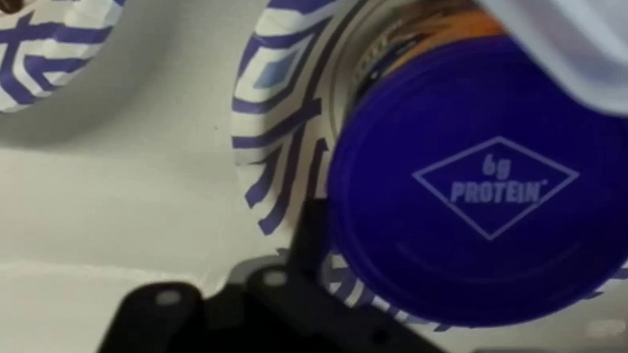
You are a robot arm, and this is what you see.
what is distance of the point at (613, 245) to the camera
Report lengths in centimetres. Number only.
15.3
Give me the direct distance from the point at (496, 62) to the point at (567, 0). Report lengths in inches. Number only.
2.9
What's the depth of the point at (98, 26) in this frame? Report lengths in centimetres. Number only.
16.8
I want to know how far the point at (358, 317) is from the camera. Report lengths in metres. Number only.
0.095
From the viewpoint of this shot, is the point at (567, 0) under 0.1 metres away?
yep
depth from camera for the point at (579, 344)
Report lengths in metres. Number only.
0.260
